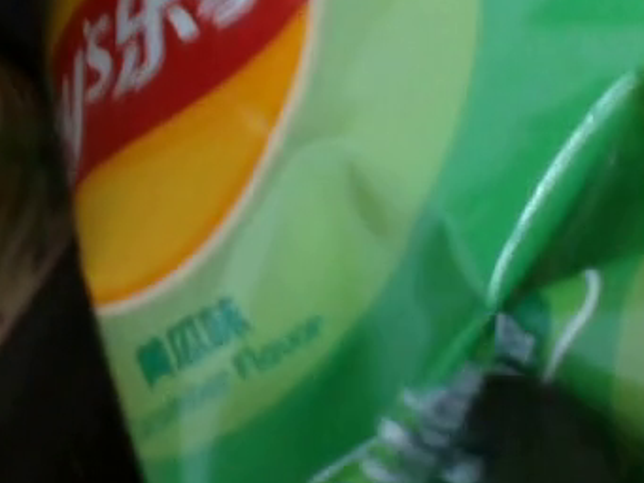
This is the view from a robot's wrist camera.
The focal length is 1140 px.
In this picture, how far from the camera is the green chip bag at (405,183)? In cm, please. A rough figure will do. 12 centimeters
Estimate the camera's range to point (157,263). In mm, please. 130 millimeters
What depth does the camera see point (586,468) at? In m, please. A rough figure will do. 0.09 meters
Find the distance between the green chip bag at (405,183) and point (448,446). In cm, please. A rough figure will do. 3 centimeters
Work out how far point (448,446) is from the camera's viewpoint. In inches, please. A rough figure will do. 5 inches
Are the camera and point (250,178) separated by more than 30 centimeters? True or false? false
